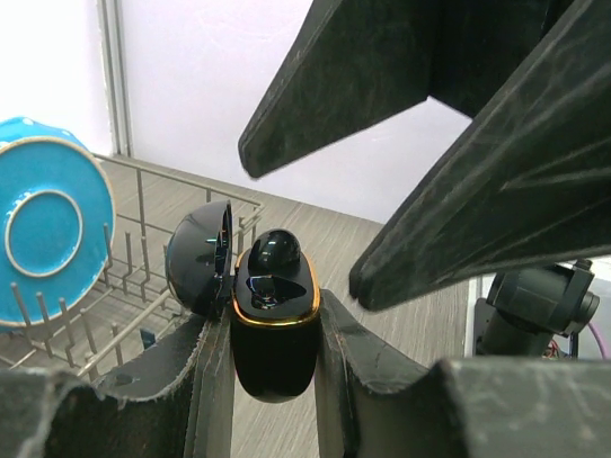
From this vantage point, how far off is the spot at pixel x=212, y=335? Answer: ~0.097 metres.
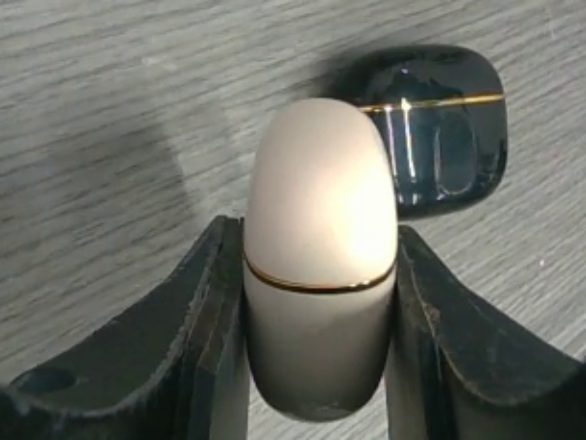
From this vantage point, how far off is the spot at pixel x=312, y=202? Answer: ~0.110 metres.
